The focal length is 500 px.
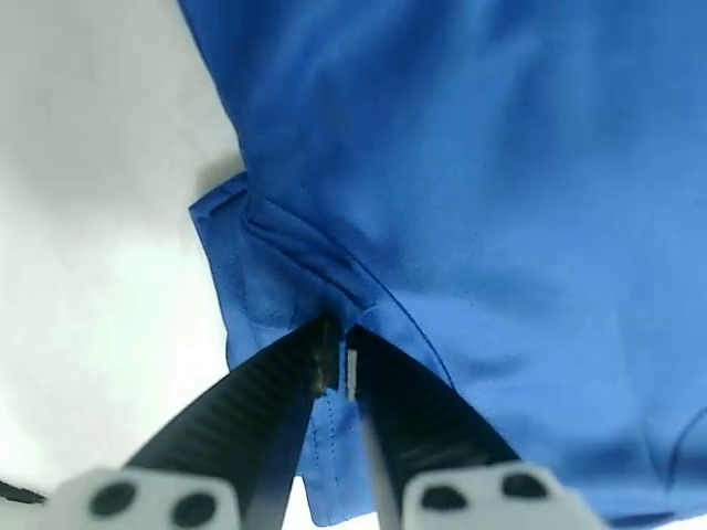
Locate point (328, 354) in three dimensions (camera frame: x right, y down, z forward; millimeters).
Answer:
(-9, 23, 125)

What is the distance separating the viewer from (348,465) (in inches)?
6.34

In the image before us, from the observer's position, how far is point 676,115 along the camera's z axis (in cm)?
11.0

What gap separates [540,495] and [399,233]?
0.069 metres

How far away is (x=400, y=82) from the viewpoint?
110 mm

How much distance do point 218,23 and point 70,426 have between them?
15.5cm

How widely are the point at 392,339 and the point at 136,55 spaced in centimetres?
9.6

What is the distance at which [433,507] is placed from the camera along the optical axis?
0.072m

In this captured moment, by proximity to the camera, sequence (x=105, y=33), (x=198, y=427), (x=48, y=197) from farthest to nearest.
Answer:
1. (x=48, y=197)
2. (x=105, y=33)
3. (x=198, y=427)

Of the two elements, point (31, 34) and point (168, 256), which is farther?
point (168, 256)

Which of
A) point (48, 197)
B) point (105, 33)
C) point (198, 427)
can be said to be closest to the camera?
point (198, 427)

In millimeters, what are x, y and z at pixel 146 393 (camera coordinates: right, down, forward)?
(-75, 44, 171)

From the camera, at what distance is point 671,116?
0.110 meters

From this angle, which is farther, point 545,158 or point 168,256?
point 168,256

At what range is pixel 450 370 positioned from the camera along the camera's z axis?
146 mm

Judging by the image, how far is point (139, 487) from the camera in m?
0.074

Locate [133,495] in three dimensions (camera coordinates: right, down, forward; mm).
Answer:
(-34, 33, 72)

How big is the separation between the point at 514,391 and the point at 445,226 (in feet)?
0.193

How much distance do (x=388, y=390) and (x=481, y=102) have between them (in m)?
0.067

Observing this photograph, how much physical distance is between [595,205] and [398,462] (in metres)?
0.079

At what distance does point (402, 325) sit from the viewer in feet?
0.454

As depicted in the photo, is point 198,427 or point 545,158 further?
point 545,158

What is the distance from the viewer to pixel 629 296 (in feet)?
0.438
